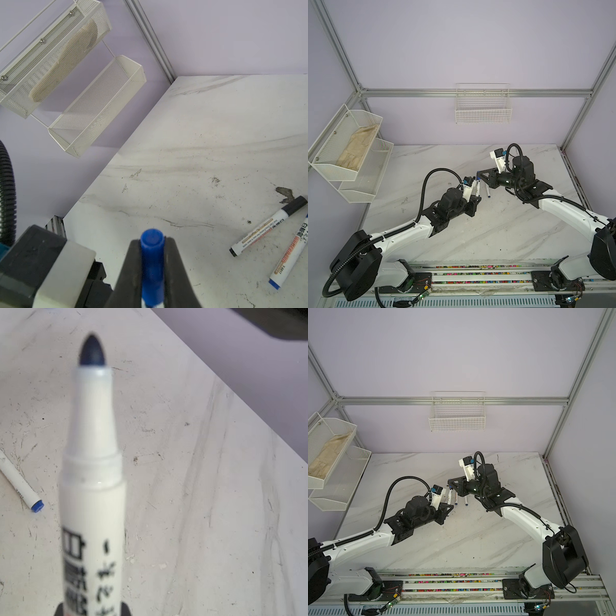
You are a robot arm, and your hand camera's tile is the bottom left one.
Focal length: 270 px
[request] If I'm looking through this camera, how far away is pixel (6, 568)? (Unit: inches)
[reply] Approx. 8.5 in.
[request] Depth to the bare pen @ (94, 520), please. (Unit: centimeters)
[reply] Approx. 5.2 cm.
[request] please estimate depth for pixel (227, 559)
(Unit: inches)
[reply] Approx. 14.0 in.
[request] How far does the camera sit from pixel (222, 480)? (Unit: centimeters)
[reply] Approx. 43.1 cm.
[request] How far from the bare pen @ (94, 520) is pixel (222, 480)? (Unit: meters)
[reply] Approx. 0.394 m.
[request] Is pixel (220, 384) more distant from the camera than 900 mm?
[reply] No.
